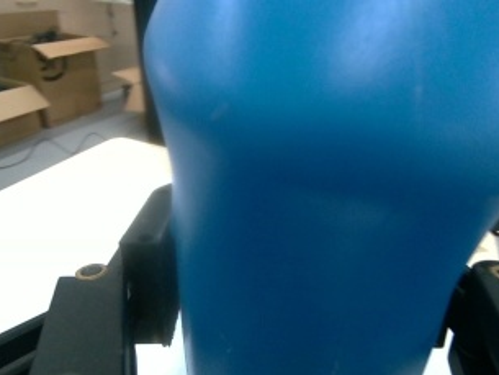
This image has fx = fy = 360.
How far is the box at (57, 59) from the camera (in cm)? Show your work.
Physical size ≈ 69.0 cm
Opposite edges: (6, 75), (107, 44)
Apparent size = √((107 - 6)² + (75 - 44)²) = 106 px
Depth = focal length × physical size / apparent size = 360 × 69.0 / 106 = 234.3 cm
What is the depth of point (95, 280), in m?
0.069
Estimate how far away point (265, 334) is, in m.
0.063
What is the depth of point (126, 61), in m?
2.884
